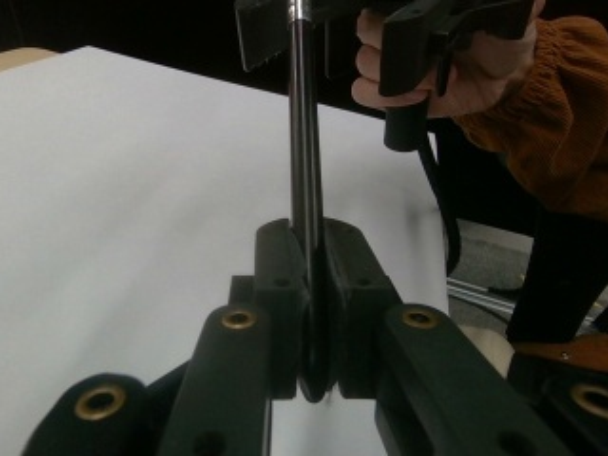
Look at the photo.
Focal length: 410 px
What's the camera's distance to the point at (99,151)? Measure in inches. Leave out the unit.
13.5
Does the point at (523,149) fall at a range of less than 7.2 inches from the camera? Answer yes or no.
No.
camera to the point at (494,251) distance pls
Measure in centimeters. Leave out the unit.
161.2
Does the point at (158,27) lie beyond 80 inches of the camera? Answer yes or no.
No.
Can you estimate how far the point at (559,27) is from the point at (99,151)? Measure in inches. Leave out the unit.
14.3
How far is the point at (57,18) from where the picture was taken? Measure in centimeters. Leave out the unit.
112.1
